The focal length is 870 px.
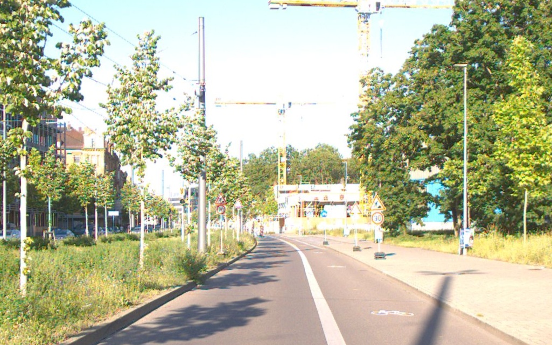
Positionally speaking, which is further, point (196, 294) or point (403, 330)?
point (196, 294)

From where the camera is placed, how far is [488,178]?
49.6 metres

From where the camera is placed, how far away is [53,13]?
501 inches

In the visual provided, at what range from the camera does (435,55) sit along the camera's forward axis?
5691cm

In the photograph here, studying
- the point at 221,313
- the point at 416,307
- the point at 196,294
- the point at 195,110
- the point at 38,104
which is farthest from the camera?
the point at 195,110

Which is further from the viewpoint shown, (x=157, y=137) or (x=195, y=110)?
(x=195, y=110)

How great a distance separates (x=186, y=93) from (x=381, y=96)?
42.6 meters

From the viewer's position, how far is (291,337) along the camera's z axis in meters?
12.2

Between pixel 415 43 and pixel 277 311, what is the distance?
5717 cm

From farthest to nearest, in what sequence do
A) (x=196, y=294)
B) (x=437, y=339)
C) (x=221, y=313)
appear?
1. (x=196, y=294)
2. (x=221, y=313)
3. (x=437, y=339)

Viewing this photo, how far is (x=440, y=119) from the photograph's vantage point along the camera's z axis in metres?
56.7

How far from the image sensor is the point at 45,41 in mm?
13126

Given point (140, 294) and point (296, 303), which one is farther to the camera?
point (296, 303)

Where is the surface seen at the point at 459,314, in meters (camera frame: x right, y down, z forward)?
(3.38, 2.50, 16.04)

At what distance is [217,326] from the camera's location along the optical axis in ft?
43.3

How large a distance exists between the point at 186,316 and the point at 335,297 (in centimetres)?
525

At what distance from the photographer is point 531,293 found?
18.4 metres

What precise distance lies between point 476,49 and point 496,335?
41.4 m

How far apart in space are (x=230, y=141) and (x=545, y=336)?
4257 centimetres

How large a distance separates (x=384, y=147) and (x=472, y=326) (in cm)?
5653

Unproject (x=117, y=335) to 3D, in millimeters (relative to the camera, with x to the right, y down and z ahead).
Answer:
(-2214, 2166, 12009)

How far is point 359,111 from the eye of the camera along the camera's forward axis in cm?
7610

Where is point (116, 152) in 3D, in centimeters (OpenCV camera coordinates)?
(-414, -50, 2254)
